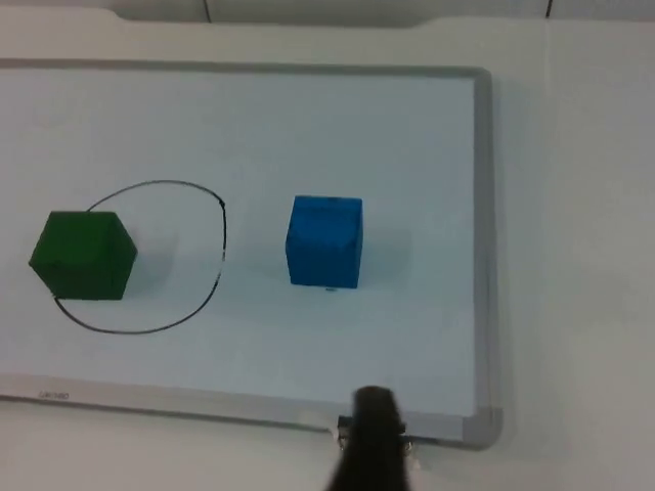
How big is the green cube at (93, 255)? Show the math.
Actual size ≈ 7.4 cm
Endpoints: (32, 255), (135, 255)
Size in the image = 135 − 32 = 103 px
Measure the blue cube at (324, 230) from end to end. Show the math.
Actual size ≈ 6.5 cm
Endpoints: (322, 285), (326, 197)
Size in the image = √((326 − 322)² + (285 − 197)²) = 88 px
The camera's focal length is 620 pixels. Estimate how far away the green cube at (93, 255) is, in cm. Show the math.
Distance from the camera = focal length × actual size ÷ size in the image = 620 × 7.4 ÷ 103 = 44.5 cm
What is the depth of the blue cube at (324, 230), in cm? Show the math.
Distance from the camera = focal length × actual size ÷ size in the image = 620 × 6.5 ÷ 88 = 45.8 cm
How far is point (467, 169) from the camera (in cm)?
53.9
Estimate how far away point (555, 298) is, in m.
0.456
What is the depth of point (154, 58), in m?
0.693
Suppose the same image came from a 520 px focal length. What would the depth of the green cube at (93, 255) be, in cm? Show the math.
Distance from the camera = focal length × actual size ÷ size in the image = 520 × 7.4 ÷ 103 = 37.4 cm
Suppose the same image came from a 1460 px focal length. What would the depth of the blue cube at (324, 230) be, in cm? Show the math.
Distance from the camera = focal length × actual size ÷ size in the image = 1460 × 6.5 ÷ 88 = 107.8 cm
